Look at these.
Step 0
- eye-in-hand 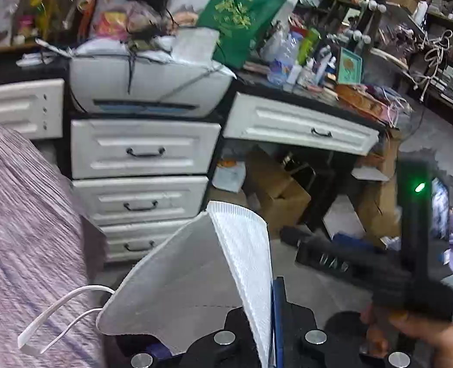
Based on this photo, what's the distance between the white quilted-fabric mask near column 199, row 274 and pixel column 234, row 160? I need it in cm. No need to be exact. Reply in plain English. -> About 106 cm apart.
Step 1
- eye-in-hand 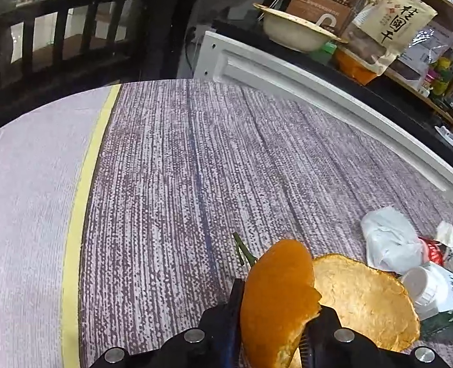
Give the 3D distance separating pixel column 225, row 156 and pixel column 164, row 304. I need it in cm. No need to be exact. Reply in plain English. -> About 15 cm, straight-line.
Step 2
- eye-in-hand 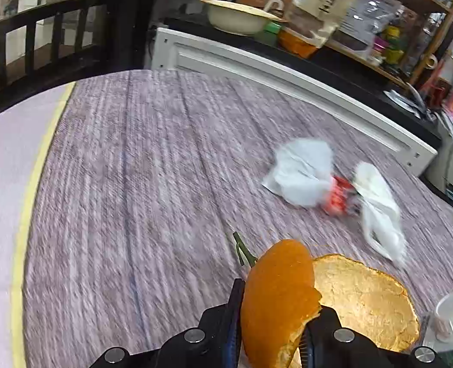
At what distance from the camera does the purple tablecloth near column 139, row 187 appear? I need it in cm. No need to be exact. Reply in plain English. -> I'd estimate 22 cm.
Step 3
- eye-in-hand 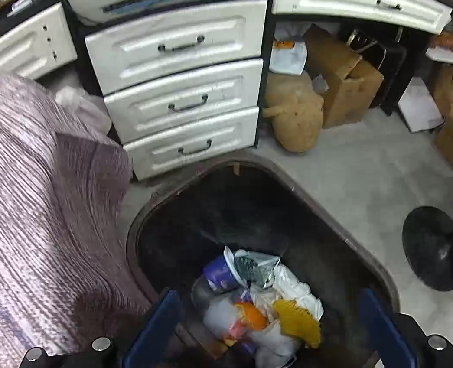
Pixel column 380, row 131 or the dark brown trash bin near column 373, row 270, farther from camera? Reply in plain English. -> Pixel column 380, row 131, it's more distant.
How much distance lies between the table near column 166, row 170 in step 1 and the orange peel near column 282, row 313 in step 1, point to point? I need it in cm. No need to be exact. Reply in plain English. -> They're about 16 cm apart.
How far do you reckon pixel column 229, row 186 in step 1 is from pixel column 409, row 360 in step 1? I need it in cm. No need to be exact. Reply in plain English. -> Roughly 18 cm in a straight line.
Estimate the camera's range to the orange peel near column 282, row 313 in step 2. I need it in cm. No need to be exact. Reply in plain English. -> Looks like 8 cm.
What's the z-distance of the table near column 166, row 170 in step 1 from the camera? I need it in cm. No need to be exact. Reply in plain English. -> 22 cm.
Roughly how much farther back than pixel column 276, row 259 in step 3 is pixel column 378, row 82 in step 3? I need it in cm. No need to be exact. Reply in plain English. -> by 49 cm
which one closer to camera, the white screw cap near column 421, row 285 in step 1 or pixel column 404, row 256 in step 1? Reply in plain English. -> Pretty sure it's the white screw cap near column 421, row 285 in step 1.
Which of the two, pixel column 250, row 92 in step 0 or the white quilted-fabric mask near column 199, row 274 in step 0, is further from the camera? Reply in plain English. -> Looks like pixel column 250, row 92 in step 0.
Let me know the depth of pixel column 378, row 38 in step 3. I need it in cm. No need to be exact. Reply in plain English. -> Its depth is about 90 cm.
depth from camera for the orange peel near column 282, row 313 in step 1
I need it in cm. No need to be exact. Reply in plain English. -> Maybe 8 cm.
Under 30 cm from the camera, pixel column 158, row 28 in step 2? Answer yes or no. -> No.
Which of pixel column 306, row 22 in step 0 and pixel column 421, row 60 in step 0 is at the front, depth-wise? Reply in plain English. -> Pixel column 421, row 60 in step 0 is closer to the camera.
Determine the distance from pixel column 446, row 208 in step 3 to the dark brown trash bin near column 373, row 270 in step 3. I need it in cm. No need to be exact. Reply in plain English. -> 101 cm or so.
